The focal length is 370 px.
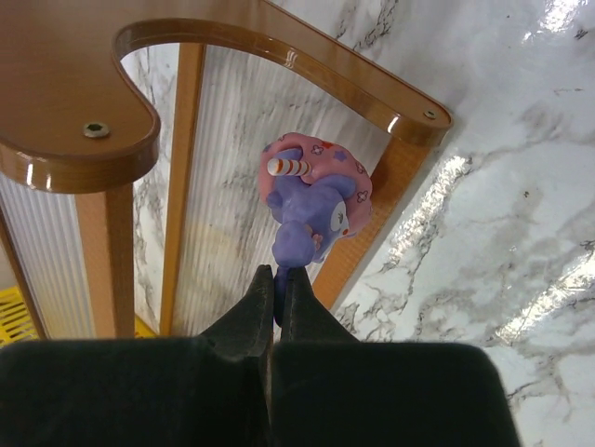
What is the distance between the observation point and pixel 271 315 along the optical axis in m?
0.094

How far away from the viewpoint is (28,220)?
0.655ft

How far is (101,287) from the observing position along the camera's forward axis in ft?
0.429

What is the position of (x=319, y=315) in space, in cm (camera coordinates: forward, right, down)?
(9.2, 0.5, 2.3)

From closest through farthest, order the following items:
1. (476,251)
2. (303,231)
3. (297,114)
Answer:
(303,231) → (476,251) → (297,114)

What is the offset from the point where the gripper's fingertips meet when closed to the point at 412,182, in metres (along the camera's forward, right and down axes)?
(0.044, 0.065, -0.042)

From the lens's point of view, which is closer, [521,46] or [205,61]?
[521,46]

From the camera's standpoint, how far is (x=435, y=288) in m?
0.231

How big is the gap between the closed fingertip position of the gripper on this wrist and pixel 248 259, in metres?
0.203

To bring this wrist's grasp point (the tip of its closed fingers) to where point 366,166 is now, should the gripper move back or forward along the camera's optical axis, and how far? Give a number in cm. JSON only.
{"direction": "forward", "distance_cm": 7.6}

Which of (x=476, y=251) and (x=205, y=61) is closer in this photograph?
(x=476, y=251)

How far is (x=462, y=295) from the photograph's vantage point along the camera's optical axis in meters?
0.221

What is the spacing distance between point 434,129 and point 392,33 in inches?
2.44

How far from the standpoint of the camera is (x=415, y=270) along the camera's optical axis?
0.235m

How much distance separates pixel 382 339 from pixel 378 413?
26.6 centimetres

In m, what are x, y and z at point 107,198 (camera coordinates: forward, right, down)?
(0.097, -0.051, -0.007)

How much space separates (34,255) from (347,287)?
212 millimetres

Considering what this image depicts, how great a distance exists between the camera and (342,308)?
29.4cm

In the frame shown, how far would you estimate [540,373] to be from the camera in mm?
210

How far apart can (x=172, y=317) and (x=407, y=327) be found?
0.341 meters

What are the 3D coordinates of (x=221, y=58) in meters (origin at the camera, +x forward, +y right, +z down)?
(0.255, -0.055, -0.117)

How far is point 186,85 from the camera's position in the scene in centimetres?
26.7

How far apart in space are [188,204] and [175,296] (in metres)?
0.155

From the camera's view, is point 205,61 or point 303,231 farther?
point 205,61

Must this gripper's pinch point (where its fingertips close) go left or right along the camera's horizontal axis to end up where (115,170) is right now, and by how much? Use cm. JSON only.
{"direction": "left", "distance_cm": 3.9}

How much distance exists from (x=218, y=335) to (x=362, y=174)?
0.112 m

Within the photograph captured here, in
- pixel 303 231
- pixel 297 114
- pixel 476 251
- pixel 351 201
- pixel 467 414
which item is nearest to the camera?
pixel 467 414
